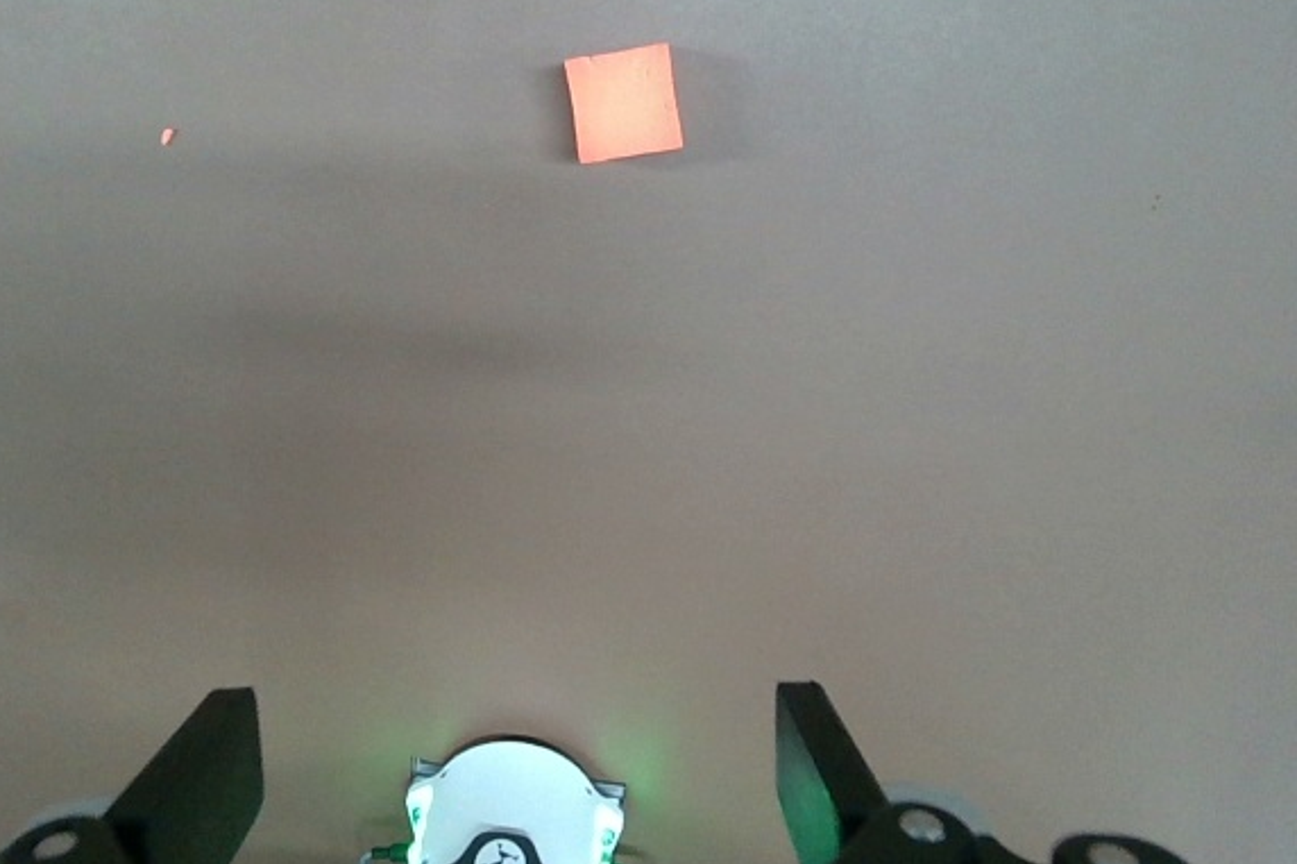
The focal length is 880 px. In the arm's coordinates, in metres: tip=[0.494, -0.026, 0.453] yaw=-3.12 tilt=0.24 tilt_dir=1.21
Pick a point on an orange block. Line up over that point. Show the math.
Orange block: pixel (622, 103)
Where the gripper would land: (614, 241)
Gap right in the picture ≈ 0.005 m
Gap up in the picture ≈ 0.091 m
Picture right, in the arm's axes = (cos(yaw), sin(yaw)) = (cos(-3.12), sin(-3.12)) = (-1.000, -0.022)
Picture up, in the arm's axes = (-sin(yaw), cos(yaw)) = (0.022, -1.000)
Move = gap right × picture right + gap up × picture up = 0.005 × (-1.000, -0.022) + 0.091 × (0.022, -1.000) = (-0.003, -0.091) m
New position = tip + move = (0.494, -0.026) + (-0.003, -0.091) = (0.491, -0.117) m
Distance to move = √((-0.003)² + (-0.091)²) = 0.091 m
Lined up before moving (within 0.02 m)? 0.091 ≥ 0.02, so no
